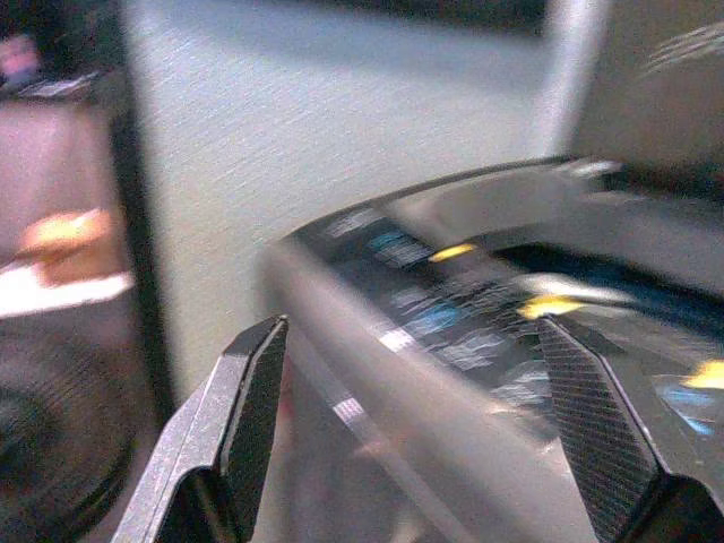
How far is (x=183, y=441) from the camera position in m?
0.071

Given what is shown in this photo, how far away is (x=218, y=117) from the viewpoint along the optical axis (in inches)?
18.31

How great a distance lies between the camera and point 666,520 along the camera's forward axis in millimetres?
70

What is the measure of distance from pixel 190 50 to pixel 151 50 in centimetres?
3.5

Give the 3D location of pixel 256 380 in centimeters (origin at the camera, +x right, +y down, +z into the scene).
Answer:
(-2.0, 2.2, 8.6)

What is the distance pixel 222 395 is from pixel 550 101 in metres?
0.642

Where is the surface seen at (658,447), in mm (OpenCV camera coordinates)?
(44, 27, 68)

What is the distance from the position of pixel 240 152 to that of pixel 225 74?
77 mm

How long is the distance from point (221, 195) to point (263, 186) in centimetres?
4.6

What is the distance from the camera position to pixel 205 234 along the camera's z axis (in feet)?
1.657

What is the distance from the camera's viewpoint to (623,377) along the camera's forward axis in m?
0.080

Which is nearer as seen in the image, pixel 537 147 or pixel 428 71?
pixel 428 71

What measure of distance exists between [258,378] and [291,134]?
1.460 feet

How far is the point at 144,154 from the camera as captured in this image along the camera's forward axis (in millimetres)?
454

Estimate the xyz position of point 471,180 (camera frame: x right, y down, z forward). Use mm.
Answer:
(124, -97, 521)

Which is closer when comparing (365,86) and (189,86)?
(189,86)

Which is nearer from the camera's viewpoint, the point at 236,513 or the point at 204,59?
the point at 236,513

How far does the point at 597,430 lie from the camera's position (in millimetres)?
84

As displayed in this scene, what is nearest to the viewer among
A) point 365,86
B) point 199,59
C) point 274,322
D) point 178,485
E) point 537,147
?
point 178,485

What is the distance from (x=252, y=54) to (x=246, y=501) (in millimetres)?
462

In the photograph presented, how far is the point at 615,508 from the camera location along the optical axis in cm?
7.9

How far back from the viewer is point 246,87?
0.465m

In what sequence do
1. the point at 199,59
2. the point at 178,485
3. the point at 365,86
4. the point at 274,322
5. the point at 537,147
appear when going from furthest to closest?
the point at 537,147 > the point at 365,86 > the point at 199,59 > the point at 274,322 > the point at 178,485
